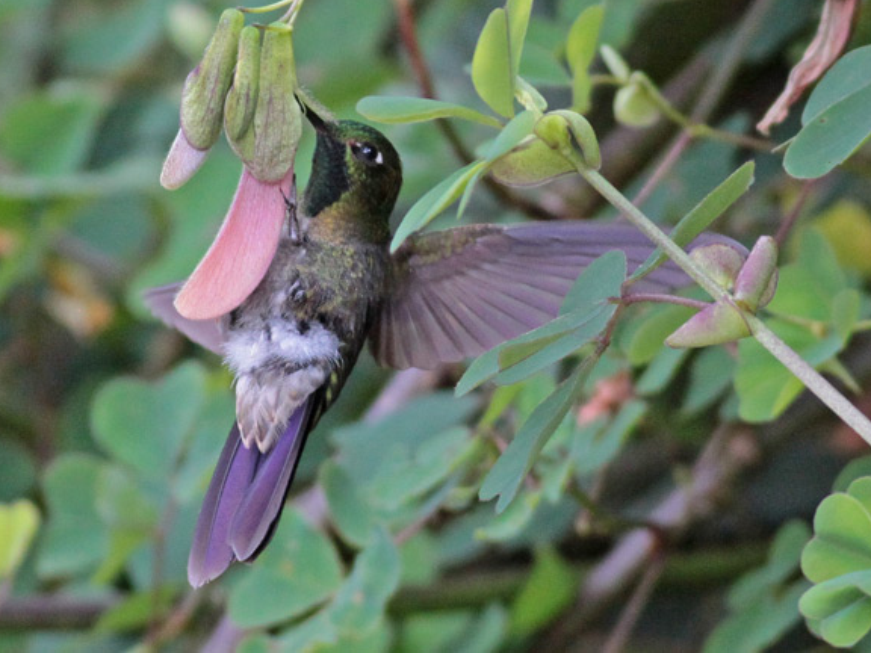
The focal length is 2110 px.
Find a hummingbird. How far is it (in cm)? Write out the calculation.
Position in the image: (368, 306)
Opposite edges: (191, 550), (722, 238)
Size in the image = sqrt((722 - 191)^2 + (550 - 238)^2) = 616 px
Physical size: about 10.4 cm
Depth = focal length * physical size / size in the image = 2110 * 10.4 / 616 = 35.6 cm
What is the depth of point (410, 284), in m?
0.369
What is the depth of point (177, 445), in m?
0.439
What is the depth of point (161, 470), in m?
0.437
